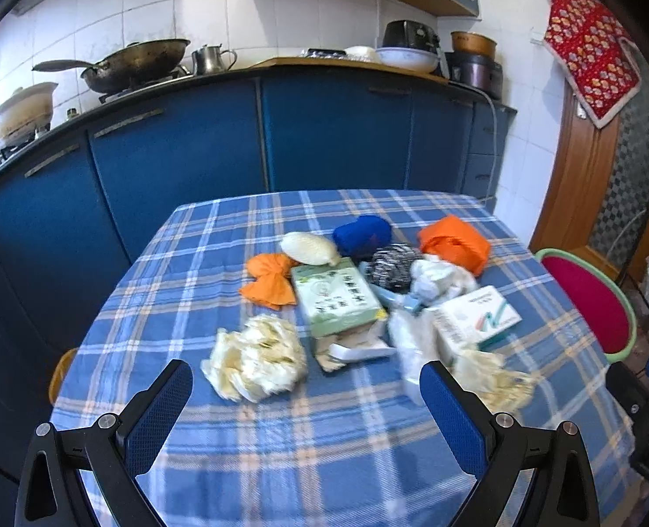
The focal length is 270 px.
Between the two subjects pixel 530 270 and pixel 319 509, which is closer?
pixel 319 509

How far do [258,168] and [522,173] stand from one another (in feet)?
4.217

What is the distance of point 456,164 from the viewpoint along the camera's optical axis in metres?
0.951

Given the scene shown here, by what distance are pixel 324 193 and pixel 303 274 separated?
250 millimetres

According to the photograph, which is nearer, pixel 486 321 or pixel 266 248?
pixel 486 321

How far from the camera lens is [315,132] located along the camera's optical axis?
614 millimetres

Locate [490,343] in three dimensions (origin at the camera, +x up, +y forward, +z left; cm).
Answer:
(-6.6, 19.5, -14.5)

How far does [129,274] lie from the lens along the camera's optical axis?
0.945 feet

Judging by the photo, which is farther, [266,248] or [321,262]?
[266,248]

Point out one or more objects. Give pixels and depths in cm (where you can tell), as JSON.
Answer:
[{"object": "steel scourer", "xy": [391, 267], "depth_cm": 23.8}, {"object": "green box", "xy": [336, 298], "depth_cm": 21.5}, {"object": "orange bow", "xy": [271, 280], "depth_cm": 24.8}, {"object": "wok", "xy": [135, 70]}, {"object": "blue plaid table", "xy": [271, 466], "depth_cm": 13.0}, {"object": "crumpled cream paper ball", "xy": [255, 363], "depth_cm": 15.5}]

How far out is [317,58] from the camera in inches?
18.50

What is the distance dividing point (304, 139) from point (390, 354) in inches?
22.42

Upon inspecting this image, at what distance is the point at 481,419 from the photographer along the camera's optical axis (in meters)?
0.064

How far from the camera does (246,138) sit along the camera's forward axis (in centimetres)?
54.3

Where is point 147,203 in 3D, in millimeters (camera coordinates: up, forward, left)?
(141, 495, 385)

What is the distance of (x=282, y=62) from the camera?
44.0 centimetres

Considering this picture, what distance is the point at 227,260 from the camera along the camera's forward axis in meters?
0.304

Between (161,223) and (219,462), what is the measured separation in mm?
556
